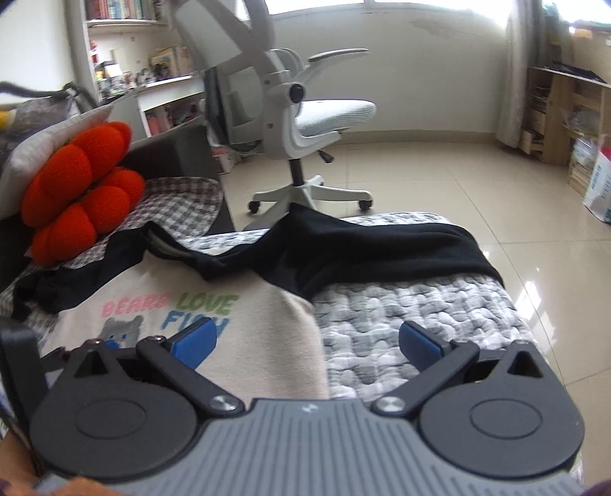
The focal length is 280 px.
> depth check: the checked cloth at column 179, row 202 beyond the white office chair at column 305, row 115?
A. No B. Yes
A. No
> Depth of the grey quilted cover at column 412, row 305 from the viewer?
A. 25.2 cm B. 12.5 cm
A. 25.2 cm
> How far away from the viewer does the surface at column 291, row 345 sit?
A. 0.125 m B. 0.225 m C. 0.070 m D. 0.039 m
B. 0.225 m
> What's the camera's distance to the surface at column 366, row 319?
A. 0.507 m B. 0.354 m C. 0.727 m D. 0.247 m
D. 0.247 m
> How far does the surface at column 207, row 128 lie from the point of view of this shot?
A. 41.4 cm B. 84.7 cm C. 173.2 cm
B. 84.7 cm
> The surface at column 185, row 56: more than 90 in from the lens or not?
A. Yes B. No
B. No
